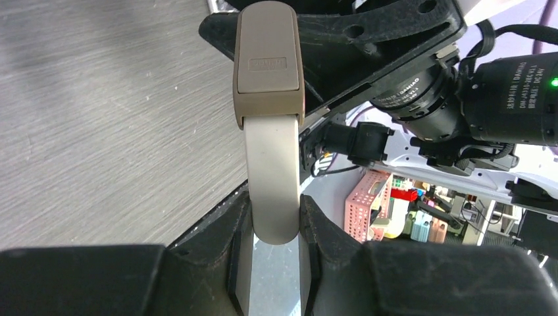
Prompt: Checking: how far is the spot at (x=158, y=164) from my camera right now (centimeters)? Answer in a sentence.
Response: The spot at (x=158, y=164) is at a depth of 30.9 centimeters.

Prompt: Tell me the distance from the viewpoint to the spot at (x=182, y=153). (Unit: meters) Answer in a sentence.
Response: From where the picture was taken, the spot at (x=182, y=153) is about 0.332 meters away.

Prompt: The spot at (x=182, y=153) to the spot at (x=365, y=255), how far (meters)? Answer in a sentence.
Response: The vector from the spot at (x=182, y=153) to the spot at (x=365, y=255) has a length of 0.319 meters.

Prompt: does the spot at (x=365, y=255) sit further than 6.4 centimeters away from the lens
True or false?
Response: false

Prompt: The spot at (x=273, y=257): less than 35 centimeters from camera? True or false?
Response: false

